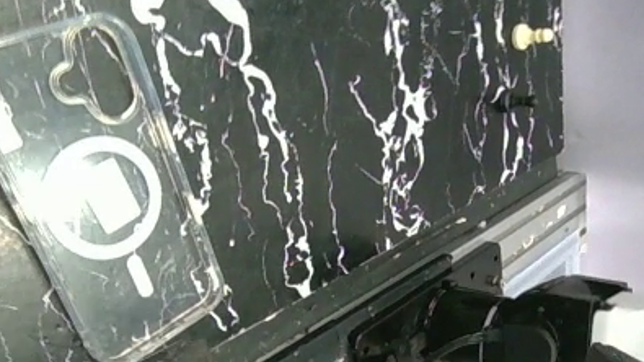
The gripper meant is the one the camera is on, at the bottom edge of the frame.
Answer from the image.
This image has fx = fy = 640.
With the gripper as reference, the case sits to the left.
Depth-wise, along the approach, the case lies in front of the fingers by fourteen centimetres.
